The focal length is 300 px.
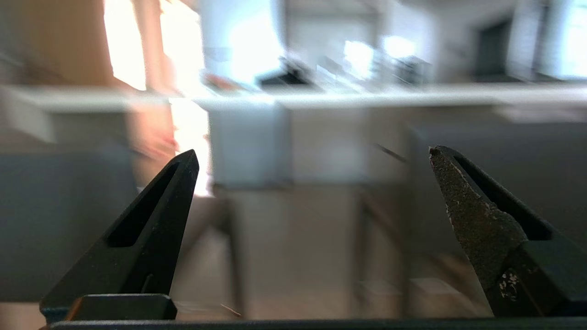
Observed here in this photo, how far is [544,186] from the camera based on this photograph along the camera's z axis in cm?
50.6

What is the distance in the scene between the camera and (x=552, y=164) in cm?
49.5

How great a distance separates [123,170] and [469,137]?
534 millimetres

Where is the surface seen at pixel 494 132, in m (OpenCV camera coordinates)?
(0.326, -0.060, 0.489)

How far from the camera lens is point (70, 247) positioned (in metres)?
0.433

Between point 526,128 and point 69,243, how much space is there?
0.740 meters

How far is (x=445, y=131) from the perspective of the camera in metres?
0.496

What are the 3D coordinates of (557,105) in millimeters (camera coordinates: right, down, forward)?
(795, -196, 899)

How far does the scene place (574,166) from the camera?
495 mm

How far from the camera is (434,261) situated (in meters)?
0.552

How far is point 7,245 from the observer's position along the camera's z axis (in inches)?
17.40

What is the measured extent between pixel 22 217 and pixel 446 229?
0.685 meters

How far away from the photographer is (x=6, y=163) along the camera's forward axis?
15.90 inches

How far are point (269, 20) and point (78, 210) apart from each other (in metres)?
2.322

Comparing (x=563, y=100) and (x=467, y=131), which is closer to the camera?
(x=467, y=131)

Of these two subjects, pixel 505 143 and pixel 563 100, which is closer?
pixel 505 143
